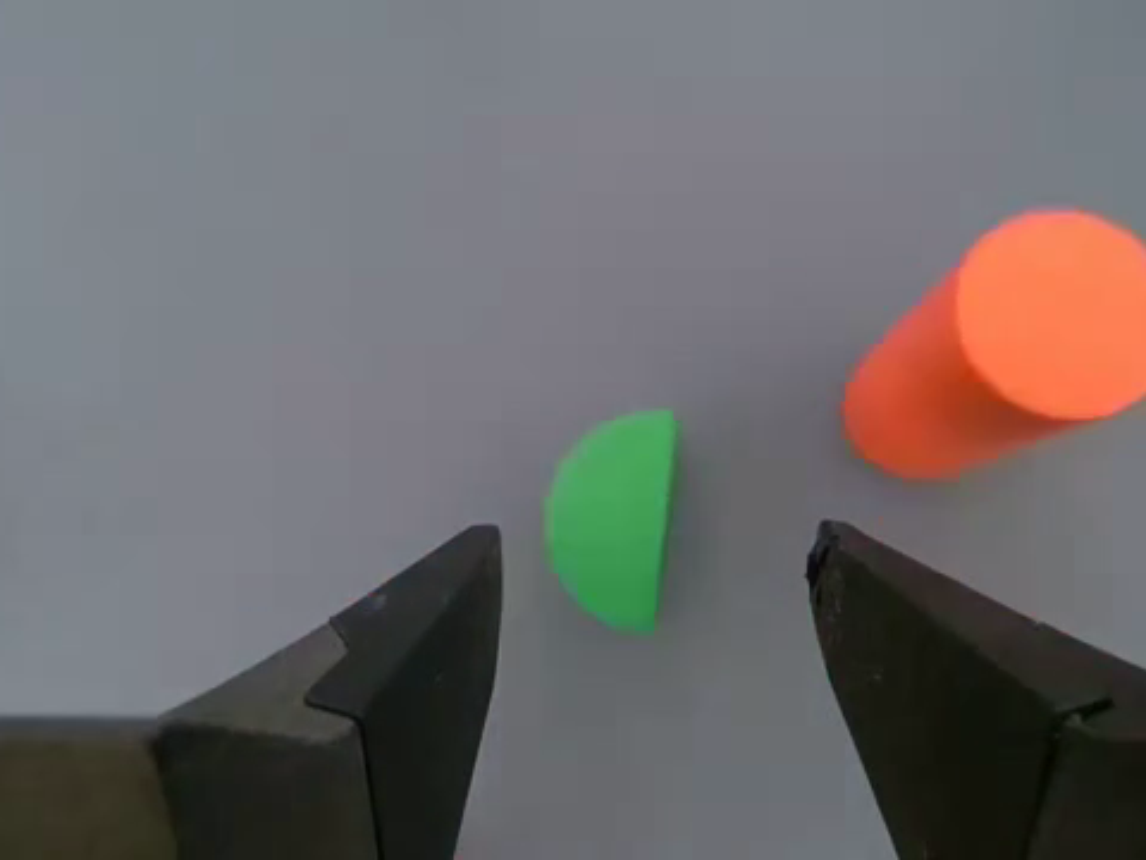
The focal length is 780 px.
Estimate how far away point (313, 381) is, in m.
0.169
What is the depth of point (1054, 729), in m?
0.058
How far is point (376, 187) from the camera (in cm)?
17.9
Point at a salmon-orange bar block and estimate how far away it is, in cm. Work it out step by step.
Position in the image: (1032, 347)
Opposite edges: (969, 249), (1040, 437)
Size in the image = √((1040 - 969)² + (437 - 249)²) = 201 px
True size ≈ 2.7 cm
Depth = focal length × true size / size in the image = 780 × 2.7 / 201 = 10.5 cm
